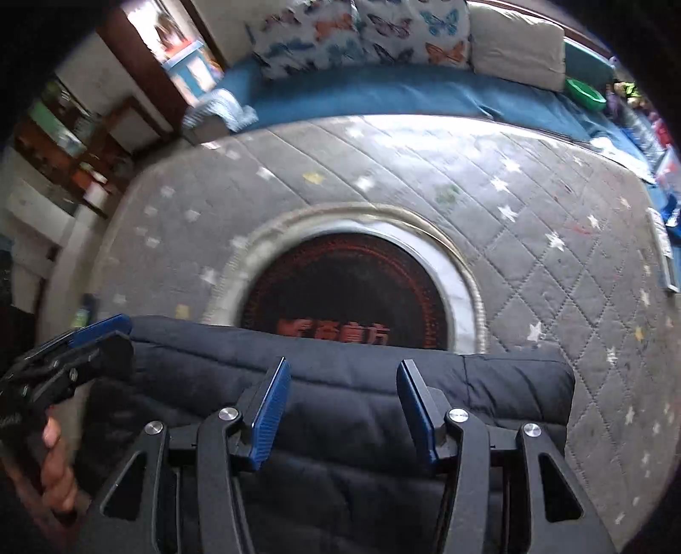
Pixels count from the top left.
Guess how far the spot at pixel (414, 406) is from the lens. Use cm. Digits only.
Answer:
8.4
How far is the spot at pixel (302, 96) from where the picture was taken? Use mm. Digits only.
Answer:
1013
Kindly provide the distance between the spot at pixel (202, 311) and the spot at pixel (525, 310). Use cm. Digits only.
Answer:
35.5
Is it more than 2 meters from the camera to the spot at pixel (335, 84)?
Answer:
No
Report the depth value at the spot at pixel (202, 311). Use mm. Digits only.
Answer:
291
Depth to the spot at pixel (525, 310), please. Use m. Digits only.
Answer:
0.203
